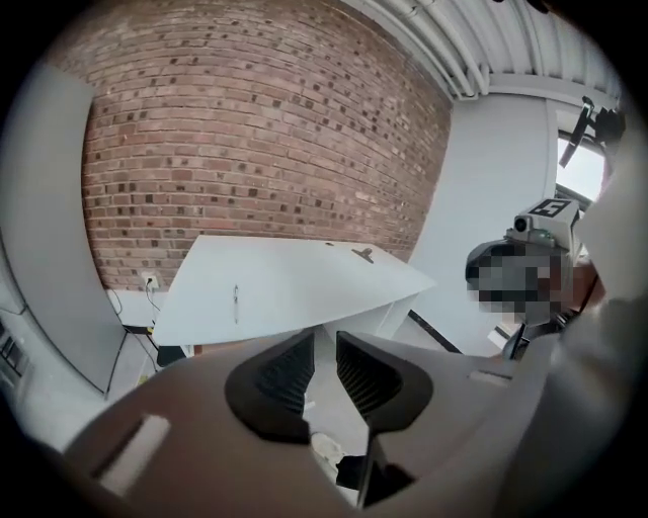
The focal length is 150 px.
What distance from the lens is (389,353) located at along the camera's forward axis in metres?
0.063

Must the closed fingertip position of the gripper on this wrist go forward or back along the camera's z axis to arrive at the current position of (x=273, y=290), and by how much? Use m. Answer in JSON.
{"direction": "forward", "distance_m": 0.331}

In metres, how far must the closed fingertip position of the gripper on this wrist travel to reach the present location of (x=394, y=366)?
0.063

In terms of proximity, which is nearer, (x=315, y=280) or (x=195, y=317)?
(x=195, y=317)

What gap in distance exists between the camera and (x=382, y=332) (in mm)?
1075

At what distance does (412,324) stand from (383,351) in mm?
1908

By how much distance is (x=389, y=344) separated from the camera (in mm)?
74

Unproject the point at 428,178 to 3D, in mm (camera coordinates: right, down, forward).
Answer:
(1061, -802, 1266)

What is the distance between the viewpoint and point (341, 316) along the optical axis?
416mm

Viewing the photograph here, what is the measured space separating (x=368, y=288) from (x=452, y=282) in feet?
4.405

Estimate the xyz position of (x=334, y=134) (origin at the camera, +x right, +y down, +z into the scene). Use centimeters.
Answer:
(6.3, -71.6, 74.1)

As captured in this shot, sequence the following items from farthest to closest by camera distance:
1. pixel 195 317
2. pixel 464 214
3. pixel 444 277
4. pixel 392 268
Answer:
1. pixel 444 277
2. pixel 464 214
3. pixel 392 268
4. pixel 195 317

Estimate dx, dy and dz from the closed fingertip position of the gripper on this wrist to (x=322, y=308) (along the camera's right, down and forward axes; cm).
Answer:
(-1.1, 9.3, 31.9)

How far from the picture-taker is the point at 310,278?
55.6 centimetres

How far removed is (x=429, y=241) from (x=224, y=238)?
73.60 inches

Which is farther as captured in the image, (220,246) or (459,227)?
(459,227)

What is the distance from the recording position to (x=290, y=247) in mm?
781

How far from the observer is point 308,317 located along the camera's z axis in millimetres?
383

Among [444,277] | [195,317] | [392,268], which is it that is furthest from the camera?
[444,277]

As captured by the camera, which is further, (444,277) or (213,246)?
(444,277)

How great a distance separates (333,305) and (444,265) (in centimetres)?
153.8

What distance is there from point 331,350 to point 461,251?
59.82 inches

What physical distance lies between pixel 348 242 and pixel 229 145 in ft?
3.156

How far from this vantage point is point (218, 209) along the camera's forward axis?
2.185ft

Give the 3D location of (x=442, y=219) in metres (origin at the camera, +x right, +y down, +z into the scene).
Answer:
(1.268, -0.413, 1.362)

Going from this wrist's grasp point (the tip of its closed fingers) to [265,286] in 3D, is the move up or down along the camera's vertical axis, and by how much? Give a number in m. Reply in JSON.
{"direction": "down", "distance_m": 0.036}

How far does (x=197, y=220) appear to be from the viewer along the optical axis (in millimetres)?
636
